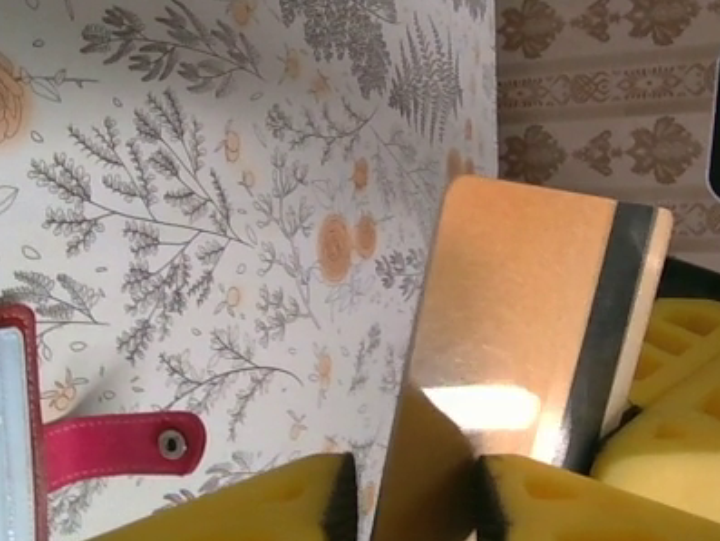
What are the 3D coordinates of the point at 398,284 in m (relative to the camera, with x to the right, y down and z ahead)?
(0.027, 0.009, 0.489)

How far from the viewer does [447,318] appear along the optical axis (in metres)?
0.097

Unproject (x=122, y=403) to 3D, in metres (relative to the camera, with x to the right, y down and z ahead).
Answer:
(-0.086, 0.048, 0.265)

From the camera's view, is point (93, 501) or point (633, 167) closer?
point (93, 501)

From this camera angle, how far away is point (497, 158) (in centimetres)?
77.3

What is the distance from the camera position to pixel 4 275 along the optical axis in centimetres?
22.0

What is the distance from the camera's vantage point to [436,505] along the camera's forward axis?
0.326 ft

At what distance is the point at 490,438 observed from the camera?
99 mm

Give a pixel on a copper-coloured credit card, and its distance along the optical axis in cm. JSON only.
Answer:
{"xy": [515, 316], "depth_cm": 9.8}

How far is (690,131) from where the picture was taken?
2.221 ft

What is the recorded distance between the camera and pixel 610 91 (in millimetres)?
711

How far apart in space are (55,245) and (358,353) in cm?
23.0

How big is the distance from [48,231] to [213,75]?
0.353 ft

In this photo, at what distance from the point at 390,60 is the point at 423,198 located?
10.9 cm

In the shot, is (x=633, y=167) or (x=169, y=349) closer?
(x=169, y=349)

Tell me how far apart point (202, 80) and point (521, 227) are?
23.3 cm

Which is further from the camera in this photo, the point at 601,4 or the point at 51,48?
the point at 601,4

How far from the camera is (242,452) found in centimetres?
33.2
